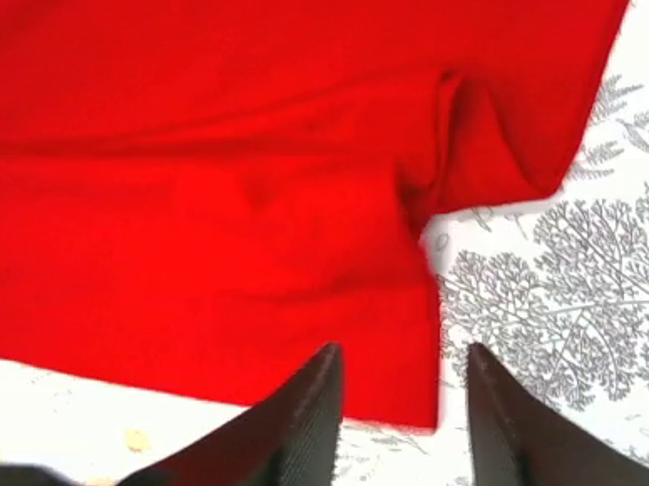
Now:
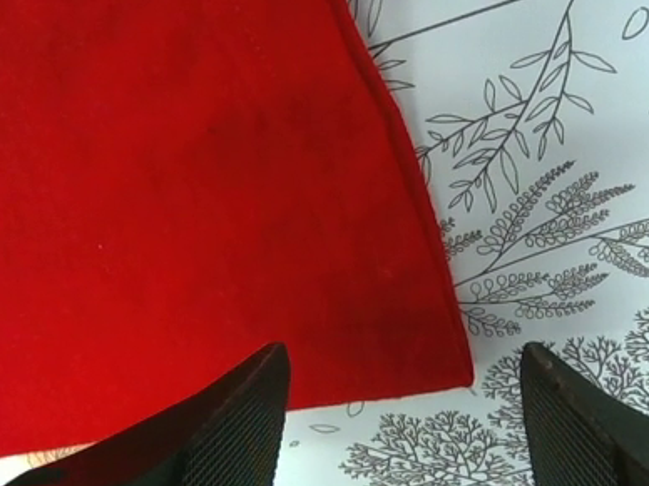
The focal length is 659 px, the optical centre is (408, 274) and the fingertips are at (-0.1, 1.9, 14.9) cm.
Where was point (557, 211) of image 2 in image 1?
[594, 101]
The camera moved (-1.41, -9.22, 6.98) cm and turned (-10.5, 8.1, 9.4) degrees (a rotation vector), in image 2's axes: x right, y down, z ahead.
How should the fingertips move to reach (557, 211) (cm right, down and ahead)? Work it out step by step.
Match in image 1: (594, 101)
Lens distortion: small
Without the rotation = (594, 101) rotated by (10.5, -8.1, -9.4) degrees = (465, -52)
Parallax in y = -52 - 211 = -263 px
Pixels from centre = -52 - 274 = -326 px
Depth = (focal length * move down - pixels from centre * move ahead) / parallax = (659 * (-9.22) - (-326) * 6.98) / (-263) = (-6075.98 - (-2275.48)) / (-263) = -3800.5 / (-263) = 14.5 cm
Right of the camera = (x - centre x) * depth / focal length = (557 - 408) * 14.5 / 659 = 3.3 cm
Down from the camera = (y - centre y) * depth / focal length = (211 - 274) * 14.5 / 659 = -1.4 cm
From the fingertips = (right, down, depth) - fingertips = (3.3, -1.4, 14.5) - (-0.1, 1.9, 14.9) = (3.4, -3.3, -0.4) cm
Would the fingertips close on that exact spot? no
